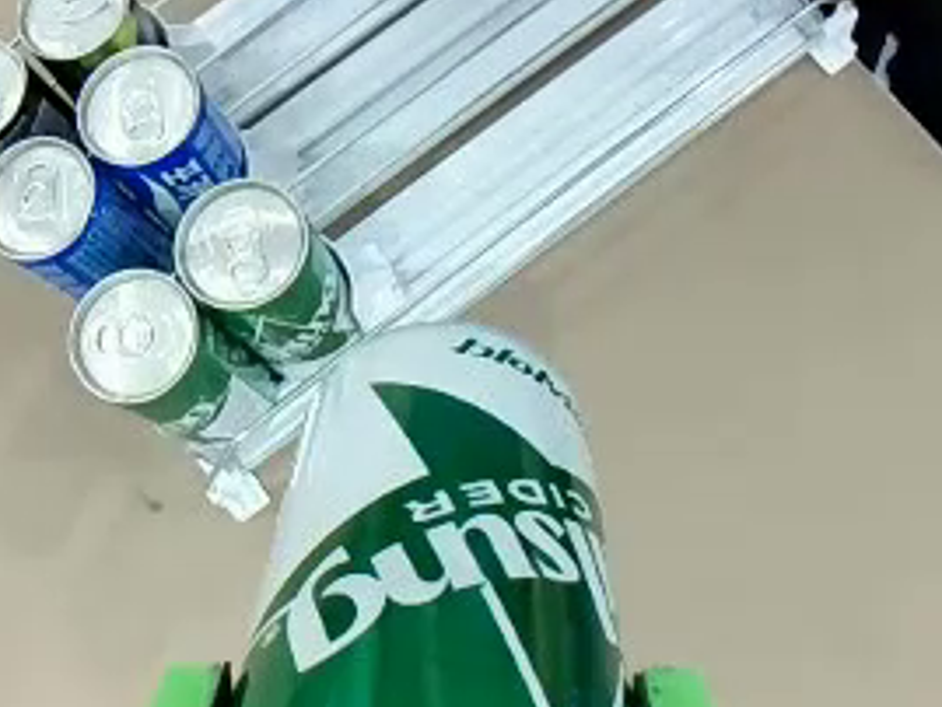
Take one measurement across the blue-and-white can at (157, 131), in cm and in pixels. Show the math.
Real size ≈ 4.8 cm
Edges: (108, 170), (205, 95)
Size in pixels = sqrt((205 - 108)^2 + (170 - 95)^2) = 123 px
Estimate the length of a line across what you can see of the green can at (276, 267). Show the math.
Real size ≈ 5.0 cm
Edges: (221, 322), (313, 231)
Size in pixels = sqrt((313 - 221)^2 + (322 - 231)^2) = 129 px
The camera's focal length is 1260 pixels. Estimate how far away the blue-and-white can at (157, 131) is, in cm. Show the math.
Depth = focal length * real size / size in pixels = 1260 * 4.8 / 123 = 49.2 cm
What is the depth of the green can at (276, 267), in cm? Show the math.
Depth = focal length * real size / size in pixels = 1260 * 5.0 / 129 = 48.8 cm
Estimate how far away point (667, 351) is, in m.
0.579
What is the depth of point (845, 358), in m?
0.566
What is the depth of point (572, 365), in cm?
58.3
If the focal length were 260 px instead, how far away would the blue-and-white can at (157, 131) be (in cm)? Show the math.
Depth = focal length * real size / size in pixels = 260 * 4.8 / 123 = 10.1 cm
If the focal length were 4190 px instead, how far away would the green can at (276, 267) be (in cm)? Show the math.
Depth = focal length * real size / size in pixels = 4190 * 5.0 / 129 = 162.4 cm
